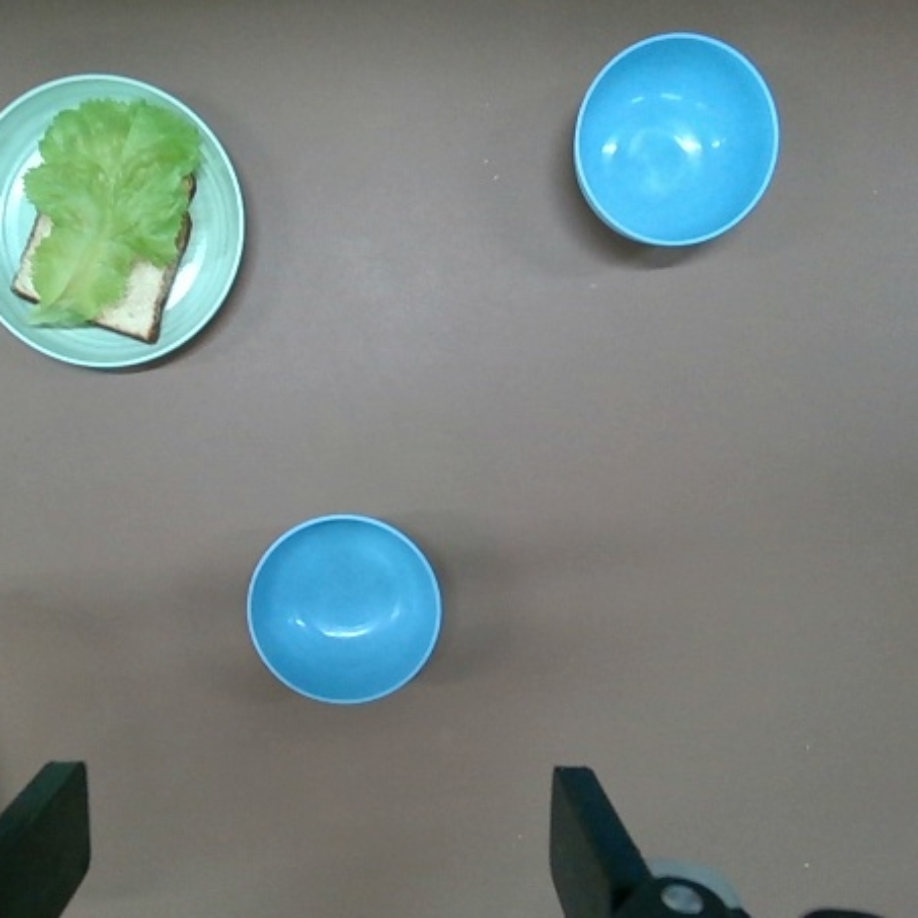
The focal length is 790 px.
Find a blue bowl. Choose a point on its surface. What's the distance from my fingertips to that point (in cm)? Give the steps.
Where the fingertips would meet: at (323, 784), depth ≈ 16.4 cm
Blue bowl: at (679, 128), depth ≈ 54.3 cm
Ahead = object depth - fingertip depth = 54.3 - 16.4 = 37.9 cm
Right of the fingertips ≈ 22.4 cm
Down from the fingertips ≈ -31.2 cm
Distance = √(ahead² + right² + down²) = √(37.9² + 22.4² + (-31.2)²) = 54.0 cm
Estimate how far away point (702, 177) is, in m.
0.544
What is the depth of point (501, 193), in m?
0.558
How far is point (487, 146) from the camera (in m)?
0.554
